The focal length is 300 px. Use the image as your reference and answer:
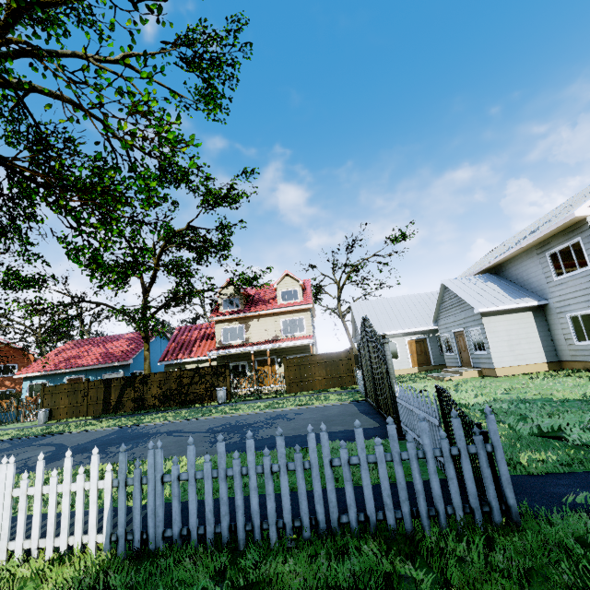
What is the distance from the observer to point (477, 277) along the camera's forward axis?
1816 cm

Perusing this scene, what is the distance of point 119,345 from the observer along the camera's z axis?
2823 centimetres

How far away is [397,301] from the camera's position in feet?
85.8

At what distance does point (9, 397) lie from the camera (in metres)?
32.1

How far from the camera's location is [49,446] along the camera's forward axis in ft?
38.9

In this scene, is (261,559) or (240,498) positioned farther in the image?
(240,498)

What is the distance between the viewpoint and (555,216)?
47.8ft

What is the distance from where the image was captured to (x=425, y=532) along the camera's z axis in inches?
120

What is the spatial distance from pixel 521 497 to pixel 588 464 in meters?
1.59

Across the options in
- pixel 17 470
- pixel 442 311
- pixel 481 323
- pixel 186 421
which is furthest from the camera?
pixel 442 311

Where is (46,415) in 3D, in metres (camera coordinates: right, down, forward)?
(-16.79, 8.13, 19.94)

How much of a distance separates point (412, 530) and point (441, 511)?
37 centimetres

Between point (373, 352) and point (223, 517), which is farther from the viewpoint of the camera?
point (373, 352)

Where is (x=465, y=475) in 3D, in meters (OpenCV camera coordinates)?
(1.87, 1.99, 3.25)

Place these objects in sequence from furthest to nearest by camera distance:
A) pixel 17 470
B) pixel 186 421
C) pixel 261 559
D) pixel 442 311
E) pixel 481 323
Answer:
pixel 442 311 > pixel 481 323 > pixel 186 421 > pixel 17 470 > pixel 261 559

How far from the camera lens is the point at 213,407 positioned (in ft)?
57.1

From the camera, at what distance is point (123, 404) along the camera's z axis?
20.0m

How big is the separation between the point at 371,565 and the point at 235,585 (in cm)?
126

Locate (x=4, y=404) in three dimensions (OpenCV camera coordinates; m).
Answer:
(-23.48, 8.82, 23.81)

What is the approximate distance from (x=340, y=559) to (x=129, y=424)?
16.0m

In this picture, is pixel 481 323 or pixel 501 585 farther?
pixel 481 323

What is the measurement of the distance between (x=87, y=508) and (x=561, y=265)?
60.6 ft

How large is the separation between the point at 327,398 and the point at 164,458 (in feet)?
31.2
